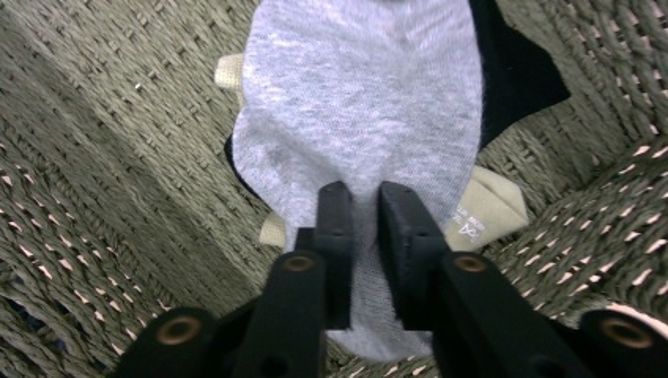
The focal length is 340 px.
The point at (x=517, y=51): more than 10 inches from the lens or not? no
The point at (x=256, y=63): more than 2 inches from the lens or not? yes
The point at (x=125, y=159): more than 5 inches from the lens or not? yes
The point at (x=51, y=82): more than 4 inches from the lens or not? yes
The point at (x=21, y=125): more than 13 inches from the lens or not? no
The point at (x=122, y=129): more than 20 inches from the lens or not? no
